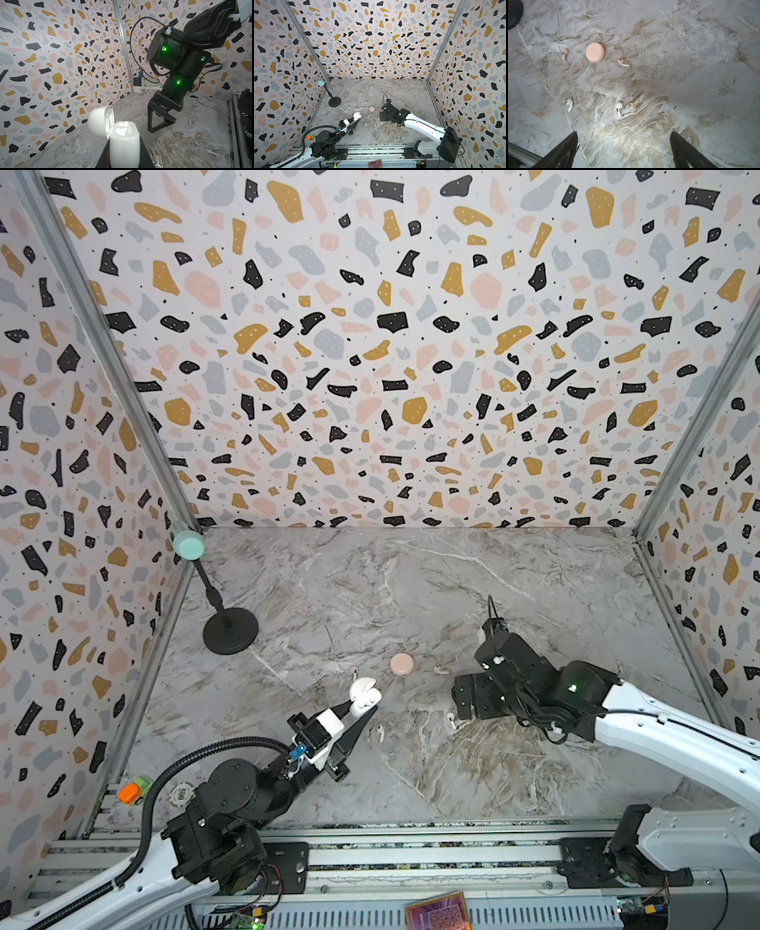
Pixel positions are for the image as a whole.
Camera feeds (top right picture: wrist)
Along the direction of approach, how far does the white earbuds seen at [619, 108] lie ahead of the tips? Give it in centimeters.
11.8 centimeters

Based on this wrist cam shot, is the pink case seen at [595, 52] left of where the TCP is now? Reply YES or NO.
YES

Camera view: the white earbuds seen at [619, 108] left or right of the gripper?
Left

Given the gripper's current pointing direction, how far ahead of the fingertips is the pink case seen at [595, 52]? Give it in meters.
0.188 meters

